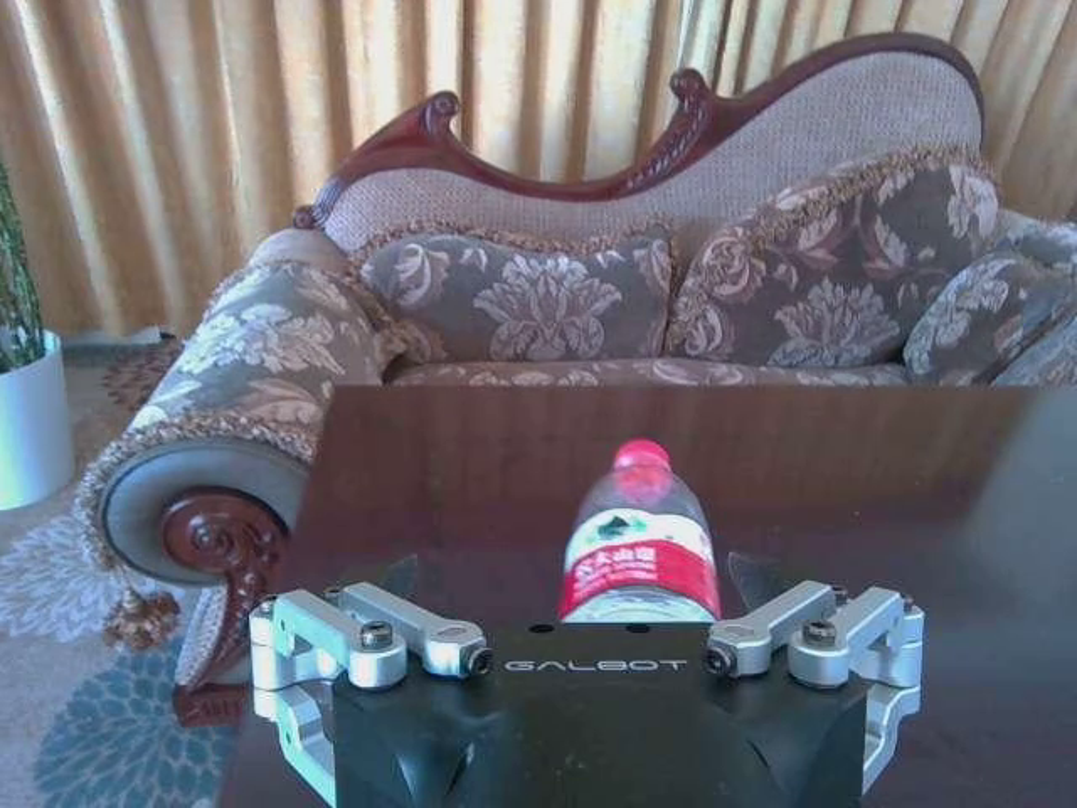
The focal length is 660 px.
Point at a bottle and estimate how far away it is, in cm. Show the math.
Pixel: (641, 554)
Endpoints: (574, 531), (707, 531)
Apparent span = 707 - 574 = 133 px
True span: about 5.9 cm
Depth = focal length * true span / apparent span = 660 * 5.9 / 133 = 29.3 cm
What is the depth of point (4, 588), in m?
1.322
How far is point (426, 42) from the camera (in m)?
1.849
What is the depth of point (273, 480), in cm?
80.6
